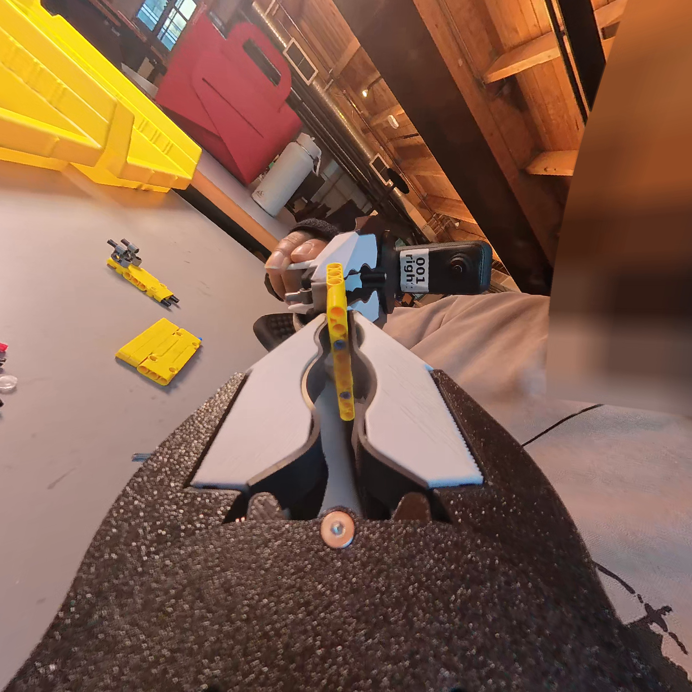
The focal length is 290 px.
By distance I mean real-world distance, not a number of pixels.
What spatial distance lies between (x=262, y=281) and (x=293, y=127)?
613mm

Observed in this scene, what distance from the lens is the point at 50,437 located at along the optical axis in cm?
14.9

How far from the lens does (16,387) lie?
0.502 feet

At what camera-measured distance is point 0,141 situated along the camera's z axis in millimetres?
240

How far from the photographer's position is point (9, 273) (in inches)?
7.74

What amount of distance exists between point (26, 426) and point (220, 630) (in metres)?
0.18

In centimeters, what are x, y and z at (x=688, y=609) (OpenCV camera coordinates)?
(18.6, 14.4, 15.8)

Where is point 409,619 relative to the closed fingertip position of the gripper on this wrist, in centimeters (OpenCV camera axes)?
(0.9, 5.4, -11.1)

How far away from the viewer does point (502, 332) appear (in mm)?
336

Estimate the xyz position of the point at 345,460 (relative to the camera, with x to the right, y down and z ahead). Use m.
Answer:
(0.000, 0.132, 0.335)

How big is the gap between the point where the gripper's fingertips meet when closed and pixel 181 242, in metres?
0.40

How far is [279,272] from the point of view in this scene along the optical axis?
20.8cm

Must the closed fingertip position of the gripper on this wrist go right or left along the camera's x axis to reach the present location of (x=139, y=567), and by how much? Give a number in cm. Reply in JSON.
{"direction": "left", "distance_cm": 3.6}

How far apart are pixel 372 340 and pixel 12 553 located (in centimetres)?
16.4

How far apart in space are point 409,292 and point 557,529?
247 millimetres

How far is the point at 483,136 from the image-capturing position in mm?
3583

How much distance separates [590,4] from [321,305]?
10.934 ft

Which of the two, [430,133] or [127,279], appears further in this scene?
[430,133]

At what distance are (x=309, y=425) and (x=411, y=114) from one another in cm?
461.2

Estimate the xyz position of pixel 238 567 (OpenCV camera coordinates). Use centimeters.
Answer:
(-1.8, 3.6, 4.7)

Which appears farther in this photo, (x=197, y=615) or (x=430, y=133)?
(x=430, y=133)

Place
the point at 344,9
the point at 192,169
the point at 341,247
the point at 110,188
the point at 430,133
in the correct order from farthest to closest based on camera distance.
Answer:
the point at 430,133
the point at 344,9
the point at 192,169
the point at 110,188
the point at 341,247

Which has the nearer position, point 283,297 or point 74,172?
point 283,297

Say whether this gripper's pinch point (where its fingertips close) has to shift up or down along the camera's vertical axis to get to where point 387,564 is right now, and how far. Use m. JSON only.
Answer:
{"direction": "down", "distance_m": 0.050}

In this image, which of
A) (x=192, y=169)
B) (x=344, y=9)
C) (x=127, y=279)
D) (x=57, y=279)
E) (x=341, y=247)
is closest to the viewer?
(x=341, y=247)

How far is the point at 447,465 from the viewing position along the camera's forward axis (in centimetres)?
6.8

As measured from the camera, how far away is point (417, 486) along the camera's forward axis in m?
0.06
